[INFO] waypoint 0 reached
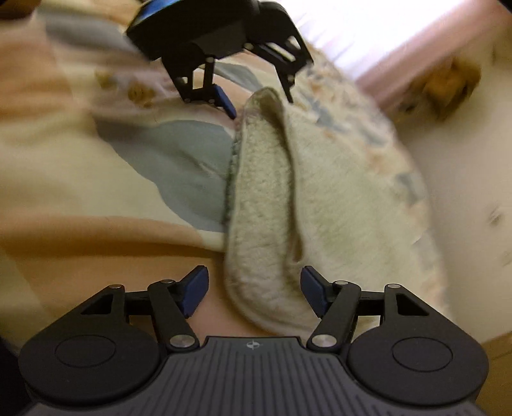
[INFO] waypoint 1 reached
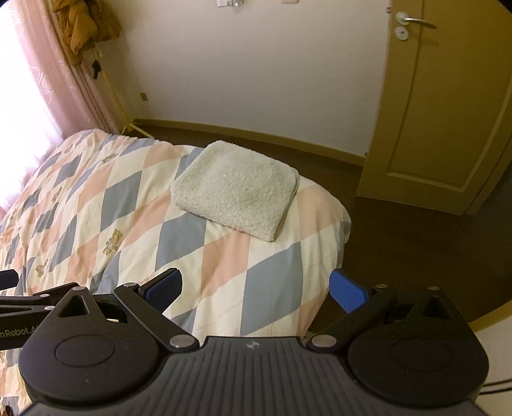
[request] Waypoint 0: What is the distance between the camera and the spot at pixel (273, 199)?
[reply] 21.1 cm
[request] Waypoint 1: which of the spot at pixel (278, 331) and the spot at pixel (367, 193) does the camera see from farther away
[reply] the spot at pixel (367, 193)
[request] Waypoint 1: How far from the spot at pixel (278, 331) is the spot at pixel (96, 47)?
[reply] 220.5 cm
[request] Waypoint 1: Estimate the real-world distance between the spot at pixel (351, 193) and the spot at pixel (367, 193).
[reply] 9.5 cm
